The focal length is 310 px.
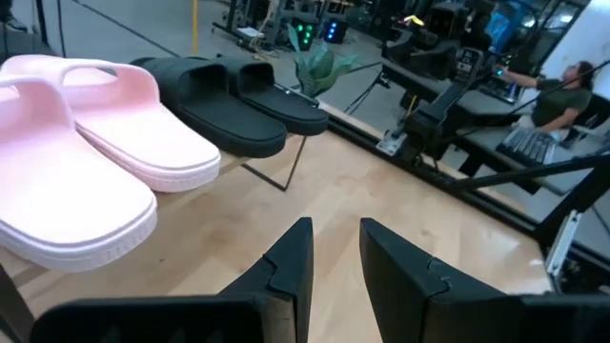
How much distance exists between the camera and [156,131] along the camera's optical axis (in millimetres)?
298

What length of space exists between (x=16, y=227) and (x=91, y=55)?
3085 millimetres

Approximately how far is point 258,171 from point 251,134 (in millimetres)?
265

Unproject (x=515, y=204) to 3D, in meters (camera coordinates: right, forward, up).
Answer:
(0.570, 0.839, -0.082)

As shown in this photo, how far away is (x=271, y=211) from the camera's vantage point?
0.523 metres

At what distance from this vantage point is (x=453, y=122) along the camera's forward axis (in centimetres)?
106.7

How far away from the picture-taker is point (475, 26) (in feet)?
1.757

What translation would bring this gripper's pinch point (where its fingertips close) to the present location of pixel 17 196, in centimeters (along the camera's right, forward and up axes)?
(-19.4, 8.3, 0.5)

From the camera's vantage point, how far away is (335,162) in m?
0.725

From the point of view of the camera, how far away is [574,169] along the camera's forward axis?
68.0 cm

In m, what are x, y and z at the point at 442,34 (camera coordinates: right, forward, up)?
(0.235, 0.532, 0.243)

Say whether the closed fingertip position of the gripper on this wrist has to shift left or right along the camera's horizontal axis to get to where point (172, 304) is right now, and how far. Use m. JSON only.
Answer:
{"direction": "left", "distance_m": 0.025}

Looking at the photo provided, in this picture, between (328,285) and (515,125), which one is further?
(515,125)

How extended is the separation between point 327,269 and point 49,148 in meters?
0.355

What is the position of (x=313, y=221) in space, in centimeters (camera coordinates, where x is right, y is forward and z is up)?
(1.0, 53.2, -8.1)

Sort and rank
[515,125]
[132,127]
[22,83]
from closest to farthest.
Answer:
[22,83] → [132,127] → [515,125]

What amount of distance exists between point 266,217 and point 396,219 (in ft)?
0.880

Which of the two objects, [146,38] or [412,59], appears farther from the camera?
[146,38]

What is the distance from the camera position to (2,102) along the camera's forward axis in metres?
0.222

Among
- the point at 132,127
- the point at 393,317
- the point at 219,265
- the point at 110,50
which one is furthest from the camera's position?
the point at 110,50

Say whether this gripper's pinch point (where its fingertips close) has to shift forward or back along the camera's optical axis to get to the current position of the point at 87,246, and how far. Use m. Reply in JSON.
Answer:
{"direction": "forward", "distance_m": 0.068}

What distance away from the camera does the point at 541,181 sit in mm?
943

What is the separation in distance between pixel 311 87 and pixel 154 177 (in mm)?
555

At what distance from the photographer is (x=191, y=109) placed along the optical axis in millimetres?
357

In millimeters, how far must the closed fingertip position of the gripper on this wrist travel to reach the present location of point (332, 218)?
451

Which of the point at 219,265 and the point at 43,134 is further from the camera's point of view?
the point at 219,265

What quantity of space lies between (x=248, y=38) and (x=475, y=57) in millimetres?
3682
